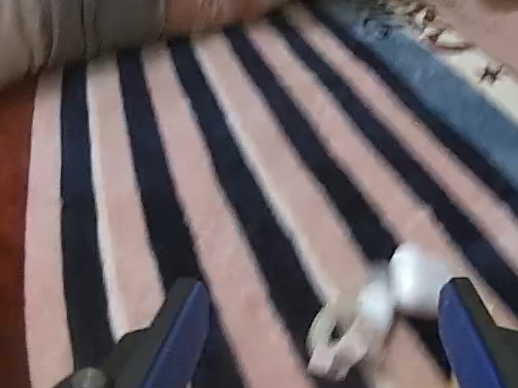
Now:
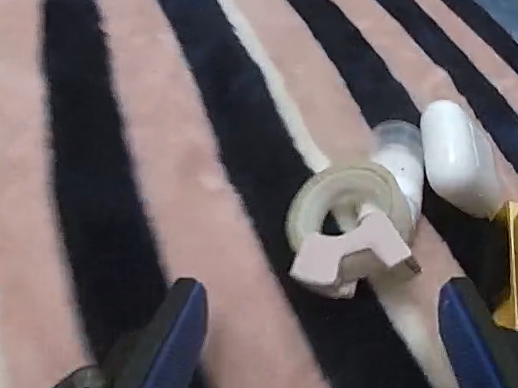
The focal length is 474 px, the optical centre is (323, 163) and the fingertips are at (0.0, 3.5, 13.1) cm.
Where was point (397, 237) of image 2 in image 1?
[366, 342]
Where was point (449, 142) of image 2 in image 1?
[413, 271]
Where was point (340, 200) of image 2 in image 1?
[339, 321]
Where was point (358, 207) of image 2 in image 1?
[350, 324]
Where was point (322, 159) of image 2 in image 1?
[332, 293]
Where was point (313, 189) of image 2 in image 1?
[324, 314]
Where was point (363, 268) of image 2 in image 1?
[351, 359]
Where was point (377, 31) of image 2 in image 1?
[378, 184]
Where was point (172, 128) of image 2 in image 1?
[240, 286]
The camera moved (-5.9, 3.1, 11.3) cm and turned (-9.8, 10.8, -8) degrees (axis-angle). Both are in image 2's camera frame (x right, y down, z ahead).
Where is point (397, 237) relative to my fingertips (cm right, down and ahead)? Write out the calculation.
Match in image 1: (366, 342)
Lens distortion: small
Without the rotation = (366, 342) rotated by (9.8, -10.8, 8) degrees = (258, 253)
Shift in x = 258 - 397 = -139 px
Pixels from centre = 258 - 323 = -65 px
Depth = (focal length · move right - pixels from centre · move ahead) / shift = (474 · (-5.9) - (-65) · 11.3) / (-139) = (-2796.6 - (-734.5)) / (-139) = -2062.1 / (-139) = 14.8 cm
Right of the camera = (x - centre x) · depth / focal length = (397 - 323) · 14.8 / 474 = 2.3 cm
Down from the camera = (y - centre y) · depth / focal length = (237 - 163) · 14.8 / 474 = 2.3 cm
Offset = (right, down, depth) - fingertips = (2.3, 2.3, 14.8) - (0.0, 3.5, 13.1) = (2.3, -1.2, 1.7) cm
Is that point where the fingertips would close? no
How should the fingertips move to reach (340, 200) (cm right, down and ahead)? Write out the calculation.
Match in image 1: (339, 321)
Lens distortion: small
Without the rotation = (339, 321) rotated by (9.8, -10.8, 8) degrees = (234, 231)
Shift in x = 234 - 340 = -106 px
Pixels from centre = 234 - 323 = -89 px
Depth = (focal length · move right - pixels from centre · move ahead) / shift = (474 · (-5.9) - (-89) · 11.3) / (-106) = (-2796.6 - (-1005.7)) / (-106) = -1790.9 / (-106) = 16.9 cm
Right of the camera = (x - centre x) · depth / focal length = (340 - 323) · 16.9 / 474 = 0.6 cm
Down from the camera = (y - centre y) · depth / focal length = (200 - 163) · 16.9 / 474 = 1.3 cm
Offset = (right, down, depth) - fingertips = (0.6, 1.3, 16.9) - (0.0, 3.5, 13.1) = (0.6, -2.2, 3.8) cm
Is that point where the fingertips would close? no
